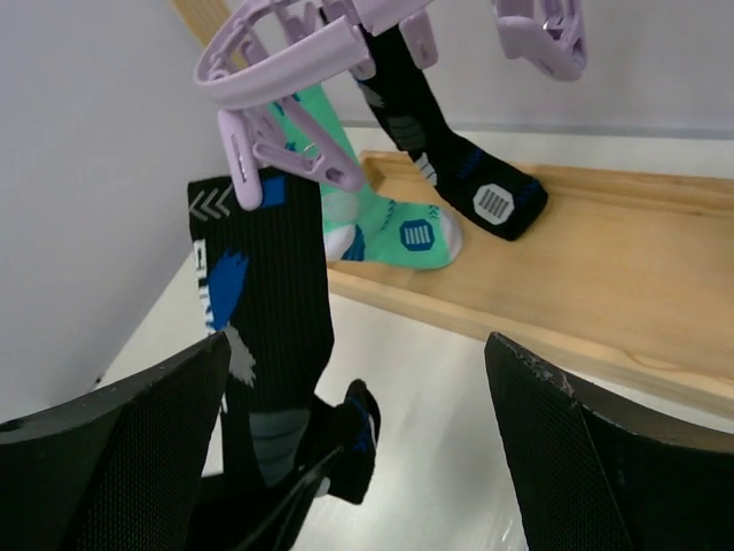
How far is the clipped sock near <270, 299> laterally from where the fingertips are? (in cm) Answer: Close to 4.9 centimetres to the left.
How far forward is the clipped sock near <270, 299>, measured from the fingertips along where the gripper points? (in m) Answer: It's 0.070 metres.
